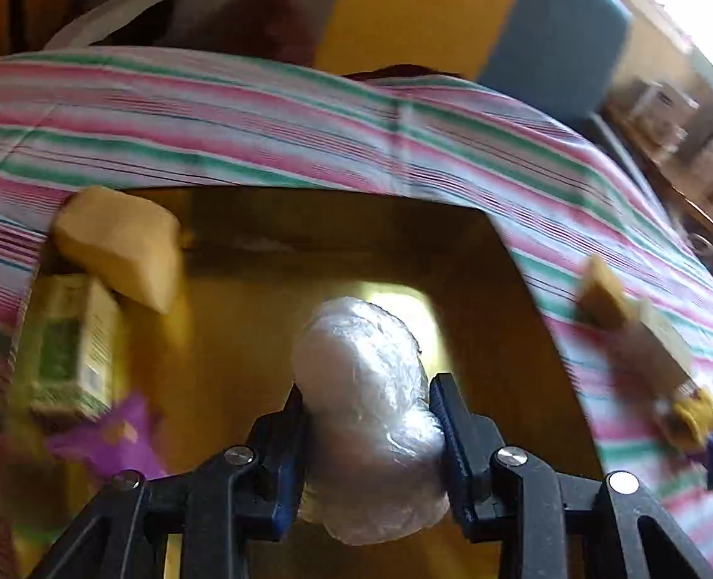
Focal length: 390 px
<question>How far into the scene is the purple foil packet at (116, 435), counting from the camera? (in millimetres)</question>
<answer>124 mm.</answer>
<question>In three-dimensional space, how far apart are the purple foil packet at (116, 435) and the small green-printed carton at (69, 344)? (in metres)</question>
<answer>0.050 m.</answer>
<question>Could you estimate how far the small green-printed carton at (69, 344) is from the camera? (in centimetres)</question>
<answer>13.9 cm.</answer>
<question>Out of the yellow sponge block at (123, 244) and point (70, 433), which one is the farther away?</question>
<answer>The yellow sponge block at (123, 244).</answer>
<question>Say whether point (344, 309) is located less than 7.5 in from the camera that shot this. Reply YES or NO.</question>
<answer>YES.</answer>
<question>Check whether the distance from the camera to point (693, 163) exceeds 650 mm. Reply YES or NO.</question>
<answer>YES.</answer>
